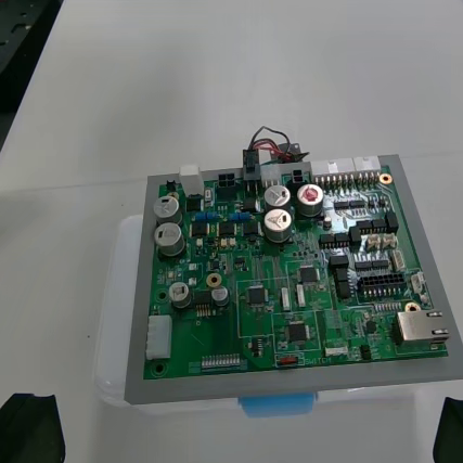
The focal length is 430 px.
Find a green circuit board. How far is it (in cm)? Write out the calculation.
Location: (319, 294)
Endpoints: (152, 283), (419, 263)
Size in the image = √((419 − 152)² + (283 − 263)²) = 268 px
True size ≈ 17.0 cm
Depth = focal length × true size / size in the image = 430 × 17.0 / 268 = 27.3 cm
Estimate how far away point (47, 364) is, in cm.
38.5
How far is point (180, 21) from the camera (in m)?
0.724
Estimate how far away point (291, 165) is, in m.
0.323
